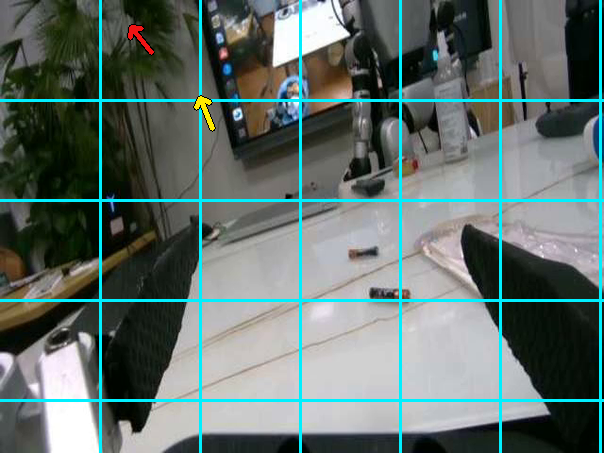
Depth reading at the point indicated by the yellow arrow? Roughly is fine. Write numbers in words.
two thousand four hundred seventy-three millimetres

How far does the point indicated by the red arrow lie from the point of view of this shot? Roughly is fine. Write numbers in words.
two thousand two hundred fifty-three millimetres

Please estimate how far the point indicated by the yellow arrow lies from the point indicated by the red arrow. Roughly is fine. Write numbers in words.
five hundred ninety-eight millimetres

